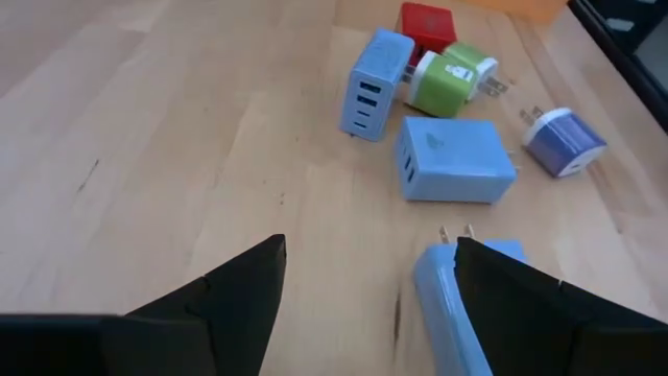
In the wrist camera frame, the gripper points at the blue charger block located at (377, 72) by going up.
The distance from the fingertips to the pale blue-white block located at (460, 359) is 5.6 cm.
In the photo, the red block located at (425, 24) is found to the right of the gripper.
Horizontally, the blue charger block located at (377, 72) is offset from the gripper to the right.
In the camera picture, the jaws need to travel toward the red block located at (425, 24) by going up.
The blue charger block located at (377, 72) lies at roughly 18.7 cm from the camera.
